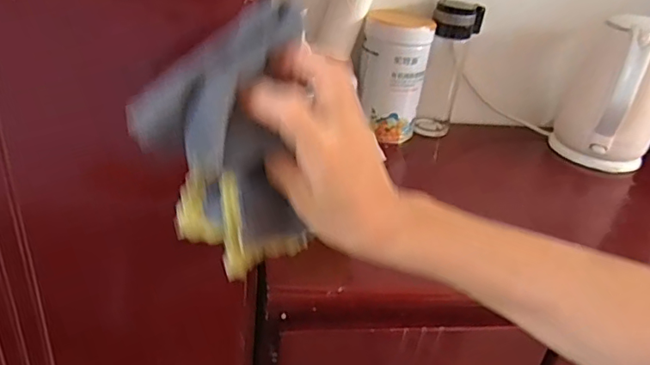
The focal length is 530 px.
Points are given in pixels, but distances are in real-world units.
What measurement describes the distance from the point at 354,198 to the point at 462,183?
77.7cm

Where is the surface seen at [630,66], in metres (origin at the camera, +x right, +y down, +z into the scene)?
(0.449, -0.170, 0.775)

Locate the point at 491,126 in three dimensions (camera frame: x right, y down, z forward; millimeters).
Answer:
(341, -115, 1079)

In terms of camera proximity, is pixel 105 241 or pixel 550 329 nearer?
pixel 550 329

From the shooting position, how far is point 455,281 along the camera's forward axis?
36.8 centimetres

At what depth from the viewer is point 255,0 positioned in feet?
1.13

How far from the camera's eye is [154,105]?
321 millimetres

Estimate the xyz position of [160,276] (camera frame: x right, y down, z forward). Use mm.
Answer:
(-343, 197, 1092)

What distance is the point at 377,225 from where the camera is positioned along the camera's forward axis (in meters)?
0.37

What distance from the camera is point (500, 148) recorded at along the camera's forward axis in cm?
105.0

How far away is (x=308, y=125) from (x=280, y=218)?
93 mm

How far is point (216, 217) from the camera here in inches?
15.73

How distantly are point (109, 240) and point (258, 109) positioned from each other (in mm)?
824

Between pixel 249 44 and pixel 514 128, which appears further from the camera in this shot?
pixel 514 128

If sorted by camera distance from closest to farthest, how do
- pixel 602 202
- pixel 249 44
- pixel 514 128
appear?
1. pixel 249 44
2. pixel 602 202
3. pixel 514 128

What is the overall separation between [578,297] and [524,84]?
73.5 centimetres

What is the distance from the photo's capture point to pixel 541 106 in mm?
980

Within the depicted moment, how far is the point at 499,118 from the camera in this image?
1.03 m

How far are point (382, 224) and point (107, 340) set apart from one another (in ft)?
2.78

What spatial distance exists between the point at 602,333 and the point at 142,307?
0.93 meters

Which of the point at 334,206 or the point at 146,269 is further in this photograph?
the point at 146,269

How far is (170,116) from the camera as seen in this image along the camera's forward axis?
1.064 feet

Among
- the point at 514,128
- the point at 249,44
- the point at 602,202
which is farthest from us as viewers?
the point at 514,128
